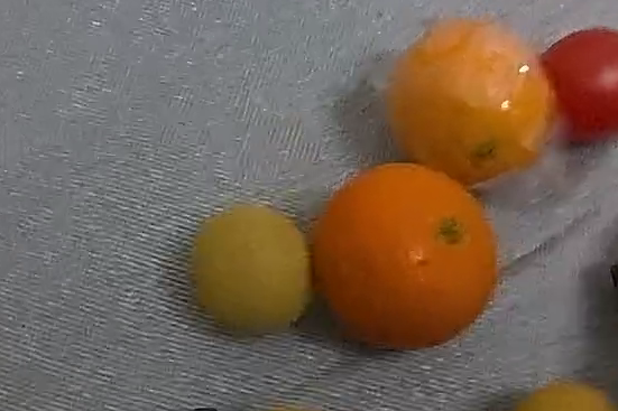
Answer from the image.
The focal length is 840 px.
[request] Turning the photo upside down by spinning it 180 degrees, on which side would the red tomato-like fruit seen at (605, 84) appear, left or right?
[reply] Left
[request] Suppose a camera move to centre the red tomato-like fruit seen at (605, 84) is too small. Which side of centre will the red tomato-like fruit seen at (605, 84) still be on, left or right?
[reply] Right
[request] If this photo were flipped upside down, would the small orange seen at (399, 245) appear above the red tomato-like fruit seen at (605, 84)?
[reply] Yes
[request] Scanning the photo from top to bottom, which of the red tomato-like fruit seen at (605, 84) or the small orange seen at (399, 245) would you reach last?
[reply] The small orange
